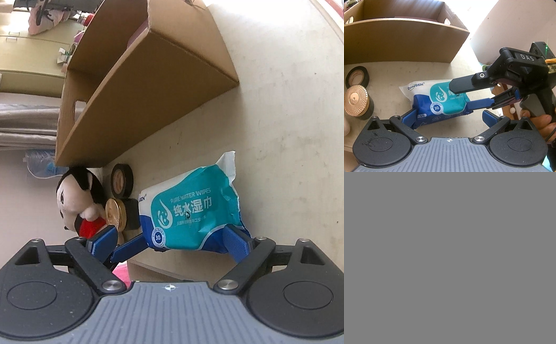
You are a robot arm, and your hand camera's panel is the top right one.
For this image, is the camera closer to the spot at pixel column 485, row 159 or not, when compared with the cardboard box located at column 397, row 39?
Yes
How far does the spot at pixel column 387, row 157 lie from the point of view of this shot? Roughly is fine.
I'd say 4 centimetres.
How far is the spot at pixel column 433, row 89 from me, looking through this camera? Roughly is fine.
Looks like 17 centimetres.
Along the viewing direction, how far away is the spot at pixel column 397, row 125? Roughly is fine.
8 centimetres or so.
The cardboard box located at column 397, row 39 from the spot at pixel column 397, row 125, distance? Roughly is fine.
18 centimetres or so.
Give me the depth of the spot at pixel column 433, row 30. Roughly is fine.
Depth: 18 centimetres.
